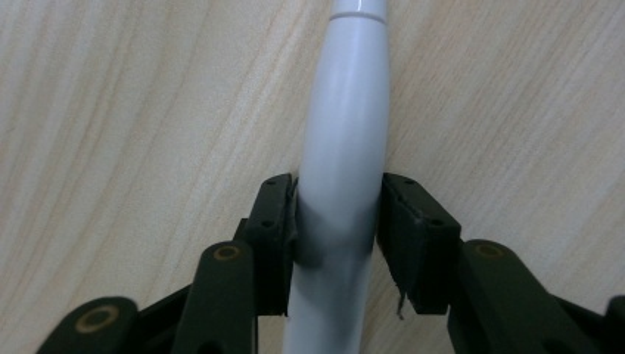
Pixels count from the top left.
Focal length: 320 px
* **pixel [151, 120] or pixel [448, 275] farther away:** pixel [151, 120]
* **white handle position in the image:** [347, 124]
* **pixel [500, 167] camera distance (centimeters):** 10.5
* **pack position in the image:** not in this picture
